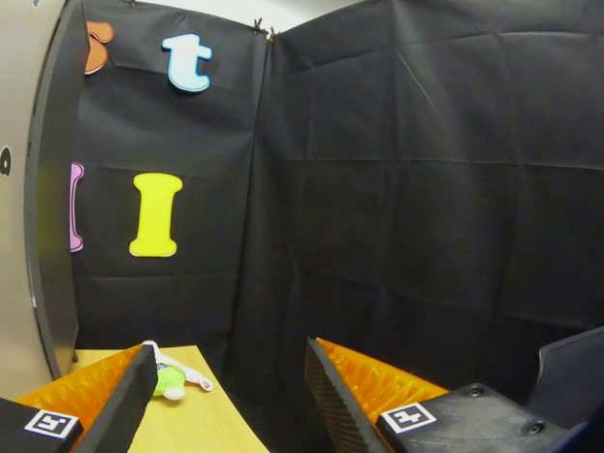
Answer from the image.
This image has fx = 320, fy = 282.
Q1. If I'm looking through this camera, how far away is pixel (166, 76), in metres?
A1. About 0.947m.

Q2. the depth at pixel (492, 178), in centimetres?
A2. About 62.1cm.

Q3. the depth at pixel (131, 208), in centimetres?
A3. About 95.4cm.

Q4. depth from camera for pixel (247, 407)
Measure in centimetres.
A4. About 120.7cm.

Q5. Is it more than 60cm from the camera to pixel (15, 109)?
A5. Nope.

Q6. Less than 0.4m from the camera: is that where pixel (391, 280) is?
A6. Nope.

